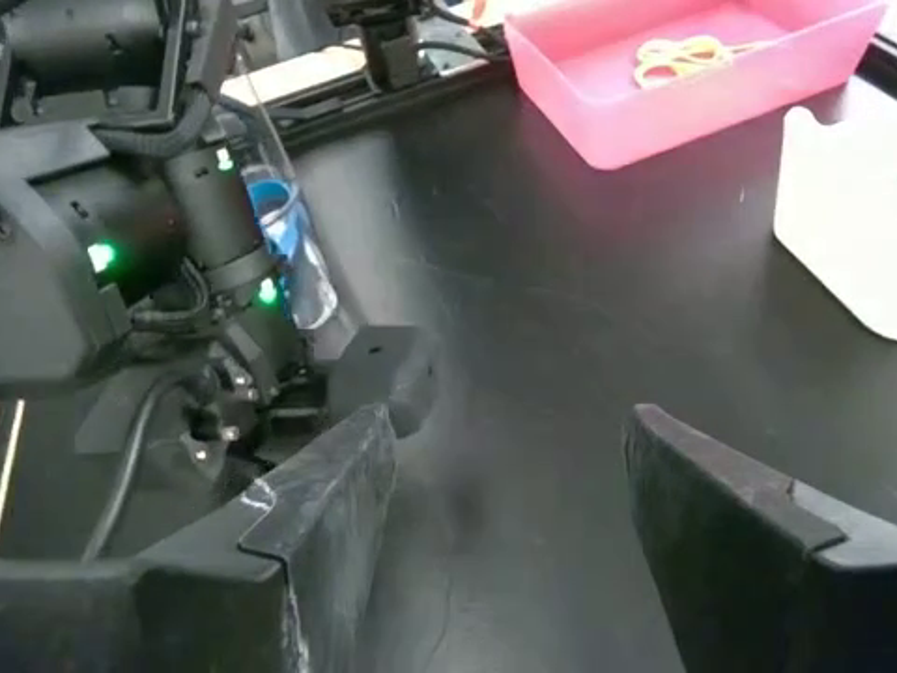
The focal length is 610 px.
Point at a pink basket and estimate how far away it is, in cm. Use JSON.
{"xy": [623, 122], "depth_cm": 44.5}
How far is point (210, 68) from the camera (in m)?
0.217
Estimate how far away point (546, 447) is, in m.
0.343
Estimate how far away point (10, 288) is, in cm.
18.2
